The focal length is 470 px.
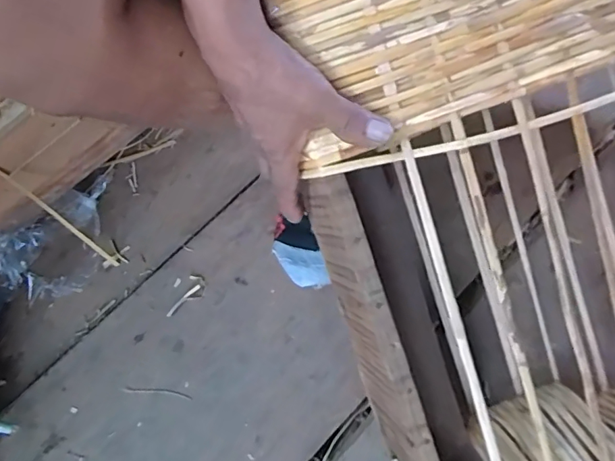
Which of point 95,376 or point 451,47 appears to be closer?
point 451,47

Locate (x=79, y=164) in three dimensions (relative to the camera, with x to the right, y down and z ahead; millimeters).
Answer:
(-271, -79, 523)

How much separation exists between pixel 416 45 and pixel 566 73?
0.351 ft

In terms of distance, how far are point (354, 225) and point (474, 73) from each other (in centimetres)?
12.6

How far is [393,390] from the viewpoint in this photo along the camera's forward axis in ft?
1.19

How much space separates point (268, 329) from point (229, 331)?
42 millimetres

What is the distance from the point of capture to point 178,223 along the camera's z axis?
0.55m

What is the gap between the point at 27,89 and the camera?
233 mm

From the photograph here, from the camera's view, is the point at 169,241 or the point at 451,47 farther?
the point at 169,241

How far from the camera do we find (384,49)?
1.028 feet

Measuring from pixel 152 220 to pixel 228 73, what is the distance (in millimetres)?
321

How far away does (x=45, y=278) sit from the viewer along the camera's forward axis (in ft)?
1.69

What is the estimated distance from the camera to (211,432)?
1.589 feet

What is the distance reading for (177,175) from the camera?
578mm

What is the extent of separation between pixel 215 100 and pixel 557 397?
0.39 meters

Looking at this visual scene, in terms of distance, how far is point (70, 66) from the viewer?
0.785 ft

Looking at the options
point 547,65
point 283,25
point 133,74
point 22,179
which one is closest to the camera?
point 133,74

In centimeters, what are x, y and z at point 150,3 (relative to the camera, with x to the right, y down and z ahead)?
(-9.5, -13.8, 26.8)

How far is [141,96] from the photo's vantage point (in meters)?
0.29

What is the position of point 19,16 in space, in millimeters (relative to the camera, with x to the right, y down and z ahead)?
(-138, -103, 204)

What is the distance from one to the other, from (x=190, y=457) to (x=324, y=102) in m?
0.38

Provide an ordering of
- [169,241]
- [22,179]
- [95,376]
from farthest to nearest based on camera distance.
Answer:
[169,241] → [95,376] → [22,179]

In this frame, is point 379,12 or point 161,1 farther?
point 379,12
